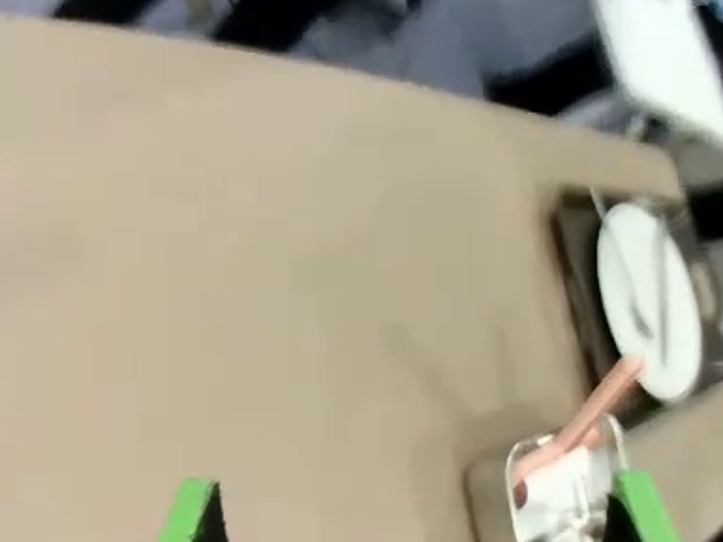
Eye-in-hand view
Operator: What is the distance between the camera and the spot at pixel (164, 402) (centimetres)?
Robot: 41.2 centimeters.
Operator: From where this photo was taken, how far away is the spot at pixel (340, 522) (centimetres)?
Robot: 46.5 centimeters.
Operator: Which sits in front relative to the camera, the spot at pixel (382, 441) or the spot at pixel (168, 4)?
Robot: The spot at pixel (382, 441).
